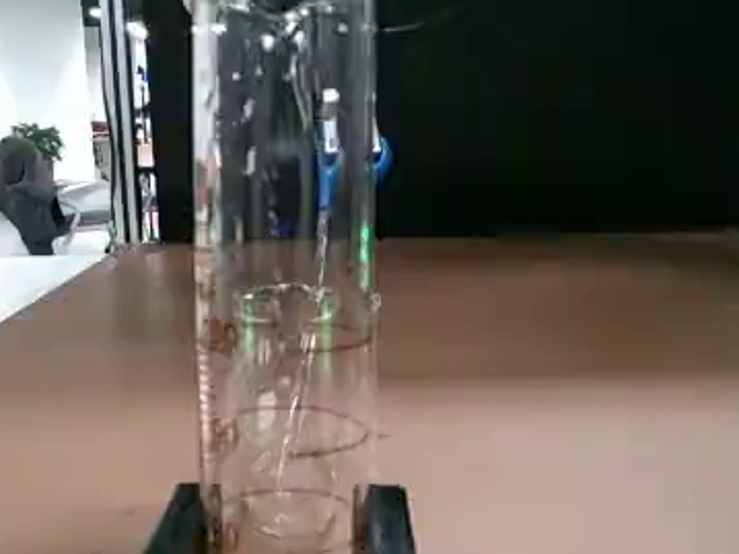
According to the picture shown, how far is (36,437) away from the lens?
54.7 cm

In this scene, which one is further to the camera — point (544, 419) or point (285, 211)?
point (544, 419)

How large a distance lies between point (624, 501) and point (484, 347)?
0.977 ft

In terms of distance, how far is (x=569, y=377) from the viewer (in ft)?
2.152

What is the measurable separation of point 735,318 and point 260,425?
31.16 inches

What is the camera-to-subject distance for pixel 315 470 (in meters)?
0.136

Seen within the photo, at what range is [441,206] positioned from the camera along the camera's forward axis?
1.377 metres

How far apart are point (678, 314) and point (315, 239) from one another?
788mm

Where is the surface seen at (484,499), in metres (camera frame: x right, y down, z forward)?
(0.065, 0.126, 0.458)

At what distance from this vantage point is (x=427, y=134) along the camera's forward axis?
1356mm

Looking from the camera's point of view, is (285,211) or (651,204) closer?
(285,211)

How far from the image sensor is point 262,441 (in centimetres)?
13.5

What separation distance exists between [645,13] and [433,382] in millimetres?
954

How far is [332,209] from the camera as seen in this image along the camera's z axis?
0.434 ft

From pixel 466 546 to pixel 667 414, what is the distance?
0.772 feet

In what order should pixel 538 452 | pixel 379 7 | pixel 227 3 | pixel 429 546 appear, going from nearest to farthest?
pixel 227 3
pixel 429 546
pixel 538 452
pixel 379 7

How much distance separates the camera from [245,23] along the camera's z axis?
0.125 meters

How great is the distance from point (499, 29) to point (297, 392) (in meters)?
1.292

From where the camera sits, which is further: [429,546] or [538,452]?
[538,452]

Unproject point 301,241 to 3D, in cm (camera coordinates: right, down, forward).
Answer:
(-1.1, -0.6, 13.2)

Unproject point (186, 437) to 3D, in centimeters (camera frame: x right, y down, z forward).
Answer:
(-12.6, 11.0, 54.4)

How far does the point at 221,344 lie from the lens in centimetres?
13.5

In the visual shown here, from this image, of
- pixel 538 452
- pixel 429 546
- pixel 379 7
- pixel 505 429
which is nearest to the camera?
pixel 429 546
